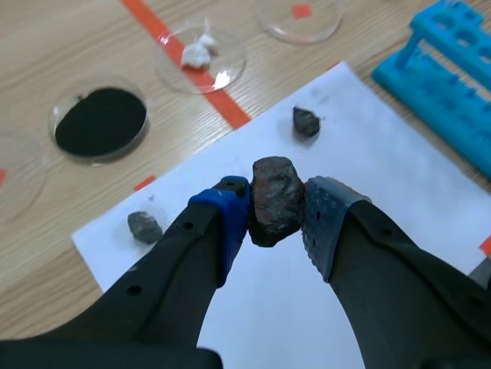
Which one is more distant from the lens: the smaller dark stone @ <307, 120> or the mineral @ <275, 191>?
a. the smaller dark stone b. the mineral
a
